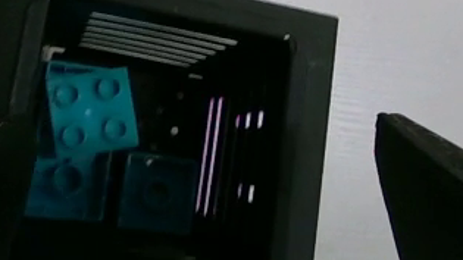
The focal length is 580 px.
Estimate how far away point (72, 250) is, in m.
0.172
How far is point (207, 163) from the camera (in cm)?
23.8
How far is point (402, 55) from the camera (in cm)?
34.7
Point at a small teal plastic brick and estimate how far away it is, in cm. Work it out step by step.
Position in the image: (158, 194)
Edge pixels: (123, 189), (194, 198)
Apparent size = sqrt((194 - 123)**2 + (198 - 189)**2) = 72 px
Physical size ~ 3.0 cm
Distance from the camera = focal length * physical size / apparent size = 580 * 3.0 / 72 = 24.2 cm
